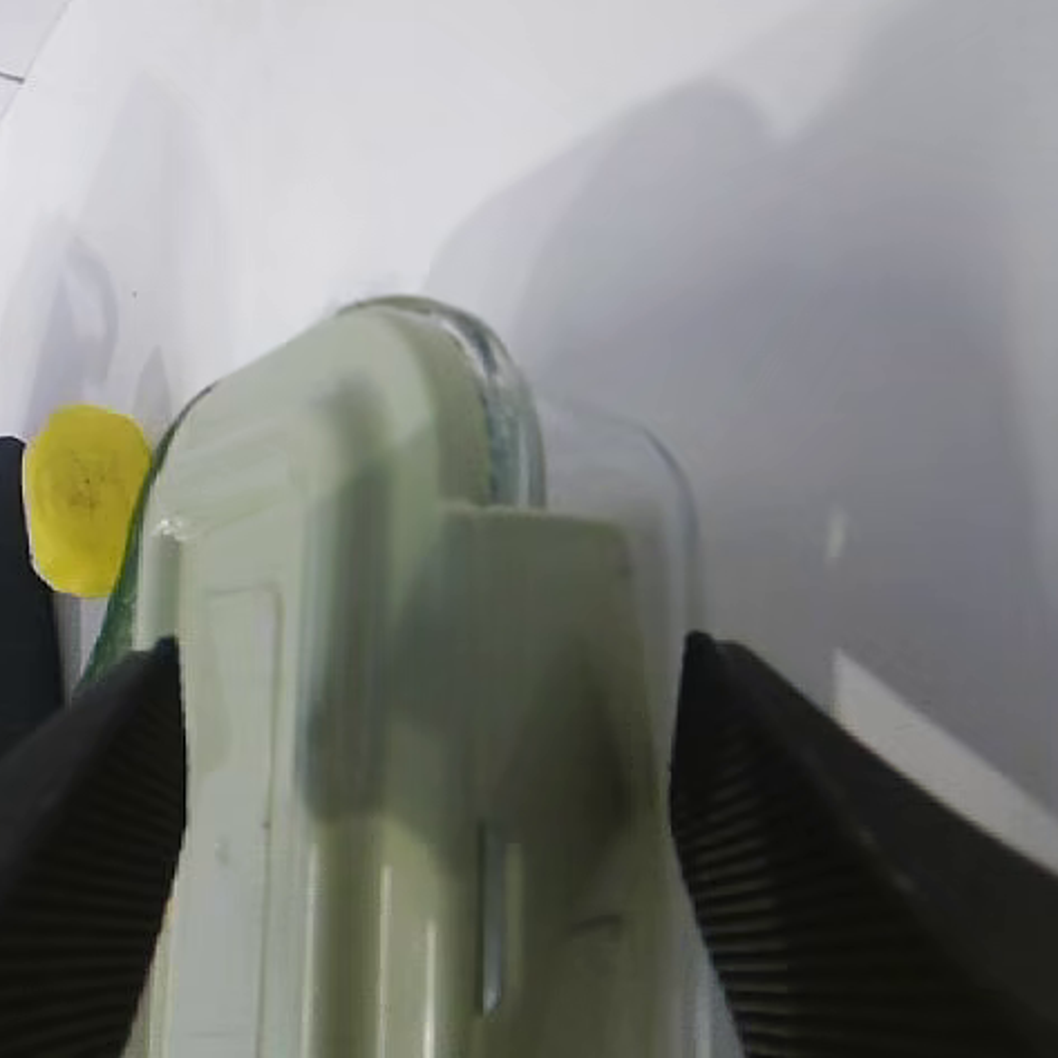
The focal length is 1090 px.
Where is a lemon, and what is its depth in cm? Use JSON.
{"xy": [88, 464], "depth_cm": 36.0}
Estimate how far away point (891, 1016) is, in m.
0.070
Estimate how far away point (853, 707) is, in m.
0.134
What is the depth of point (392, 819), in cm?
11.4
